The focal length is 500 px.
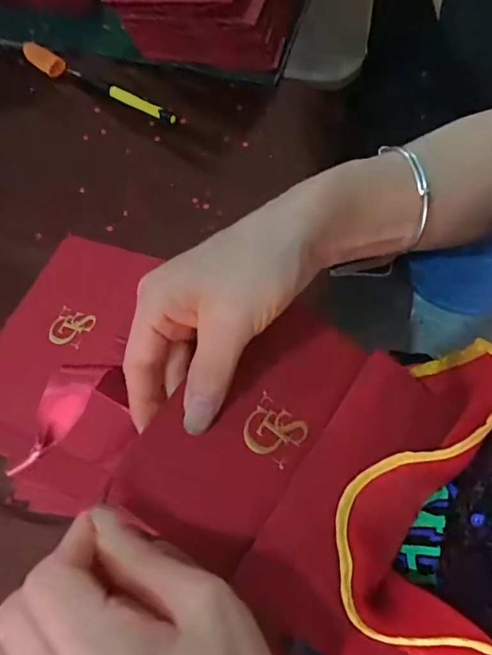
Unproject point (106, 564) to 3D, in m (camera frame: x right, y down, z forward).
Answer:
(-0.052, 0.089, 0.186)

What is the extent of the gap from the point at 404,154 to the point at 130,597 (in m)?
0.242

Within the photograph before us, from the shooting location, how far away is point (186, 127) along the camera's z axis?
0.469 meters

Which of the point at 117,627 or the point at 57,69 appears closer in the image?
the point at 117,627

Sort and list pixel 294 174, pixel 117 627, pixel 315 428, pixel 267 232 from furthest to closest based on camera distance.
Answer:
pixel 294 174
pixel 315 428
pixel 267 232
pixel 117 627

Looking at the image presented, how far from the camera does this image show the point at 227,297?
216mm

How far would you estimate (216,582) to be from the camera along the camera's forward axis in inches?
7.10

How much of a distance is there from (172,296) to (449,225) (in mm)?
163

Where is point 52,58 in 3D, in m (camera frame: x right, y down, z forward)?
(-0.195, -0.272, 0.500)

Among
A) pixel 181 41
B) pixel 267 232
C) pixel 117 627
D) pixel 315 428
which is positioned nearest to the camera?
pixel 117 627

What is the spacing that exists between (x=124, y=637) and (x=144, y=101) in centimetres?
45.1

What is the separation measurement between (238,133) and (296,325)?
0.256 meters

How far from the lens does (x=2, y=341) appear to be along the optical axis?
33.6 cm

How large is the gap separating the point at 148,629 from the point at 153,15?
1.639 feet

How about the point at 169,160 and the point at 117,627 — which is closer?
the point at 117,627

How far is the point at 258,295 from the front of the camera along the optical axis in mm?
215

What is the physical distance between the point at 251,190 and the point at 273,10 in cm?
38.0

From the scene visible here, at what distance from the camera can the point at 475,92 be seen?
562 millimetres

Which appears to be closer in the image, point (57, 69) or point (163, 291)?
point (163, 291)

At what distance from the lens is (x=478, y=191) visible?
26.3 centimetres

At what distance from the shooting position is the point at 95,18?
20.65 inches

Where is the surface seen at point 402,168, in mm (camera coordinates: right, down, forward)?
(82, -83, 259)

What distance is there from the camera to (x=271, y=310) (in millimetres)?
219
